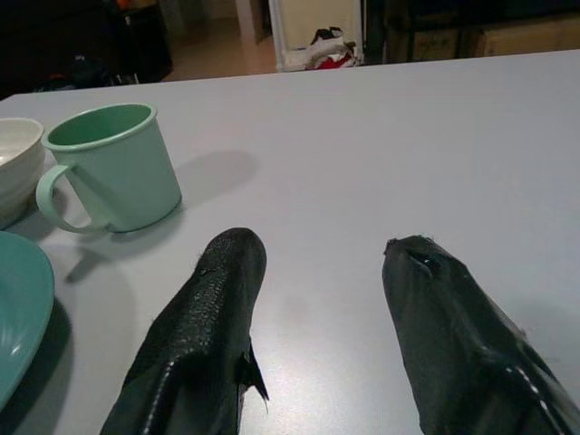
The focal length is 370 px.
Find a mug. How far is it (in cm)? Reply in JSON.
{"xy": [113, 168], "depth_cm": 27.6}
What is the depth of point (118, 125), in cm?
32.4
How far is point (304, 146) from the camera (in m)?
0.41
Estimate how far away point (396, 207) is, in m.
0.31
